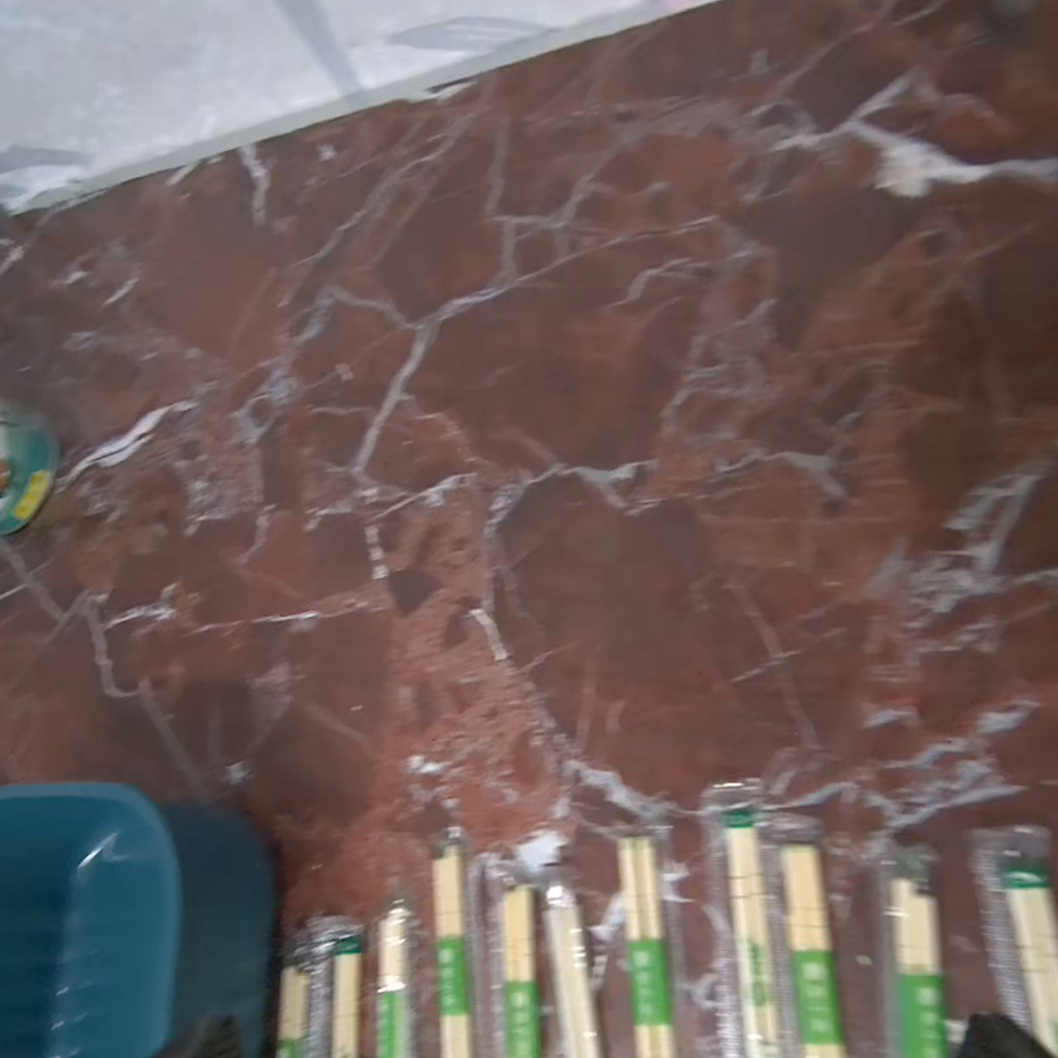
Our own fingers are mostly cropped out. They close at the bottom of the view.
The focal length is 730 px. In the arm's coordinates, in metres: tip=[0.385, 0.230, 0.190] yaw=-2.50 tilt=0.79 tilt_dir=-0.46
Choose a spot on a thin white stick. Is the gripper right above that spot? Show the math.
Thin white stick: pixel (800, 855)
Spot straight below the gripper: (812, 898)
Error right in the picture ≈ -0.003 m
Error up in the picture ≈ 0.012 m
Picture right, in the arm's axes = (cos(yaw), sin(yaw)) = (cos(-2.50), sin(-2.50)) = (-0.801, -0.598)
Picture up, in the arm's axes = (-sin(yaw), cos(yaw)) = (0.598, -0.801)
Move = error right × picture right + error up × picture up = -0.003 × (-0.801, -0.598) + 0.012 × (0.598, -0.801) = (0.010, -0.008) m
Goal = tip + move = (0.385, 0.230) + (0.010, -0.008) = (0.395, 0.222) m
Distance to move = √(0.010² + (-0.008)²) = 0.013 m
Lined up (within 0.02 m)? 0.013 < 0.02, so yes
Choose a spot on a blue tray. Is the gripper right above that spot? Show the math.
Blue tray: pixel (102, 901)
Spot straight below the gripper: (812, 898)
Error right in the picture ≈ -0.362 m
Error up in the picture ≈ -0.019 m
Picture right, in the arm's axes = (cos(yaw), sin(yaw)) = (cos(-2.50), sin(-2.50)) = (-0.801, -0.598)
Picture up, in the arm's axes = (-sin(yaw), cos(yaw)) = (0.598, -0.801)
Move = error right × picture right + error up × picture up = -0.362 × (-0.801, -0.598) + (-0.019) × (0.598, -0.801) = (0.279, 0.232) m
Goal = tip + move = (0.385, 0.230) + (0.279, 0.232) = (0.664, 0.462) m
Distance to move = √(0.279² + 0.232²) = 0.363 m
Lined up (within 0.02 m)? 0.363 ≥ 0.02, so no
